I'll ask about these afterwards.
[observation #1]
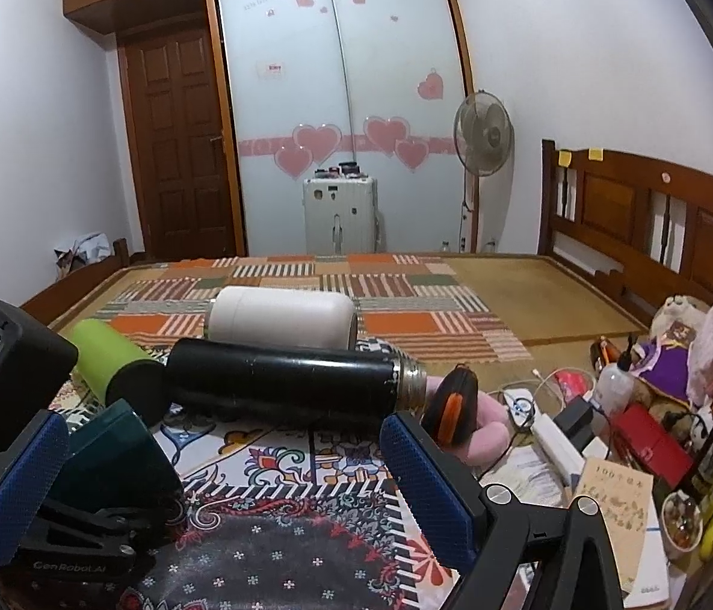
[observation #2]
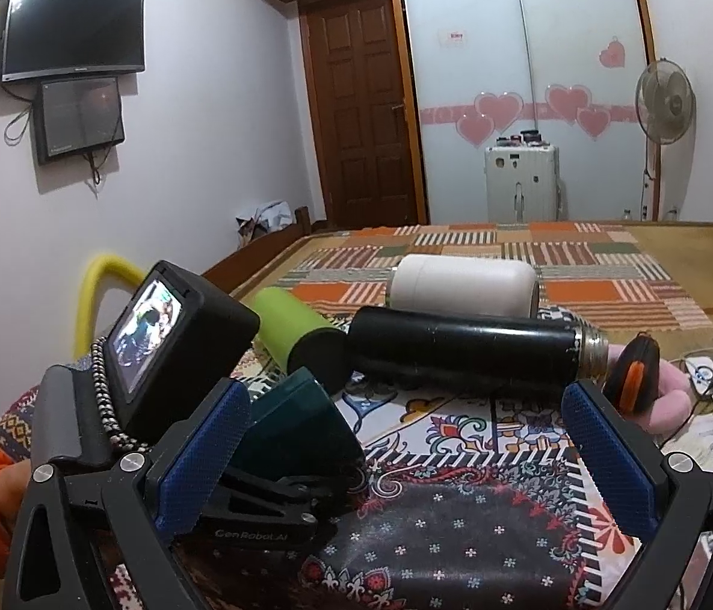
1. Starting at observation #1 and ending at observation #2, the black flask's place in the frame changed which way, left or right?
Right.
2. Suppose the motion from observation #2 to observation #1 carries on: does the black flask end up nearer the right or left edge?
Left.
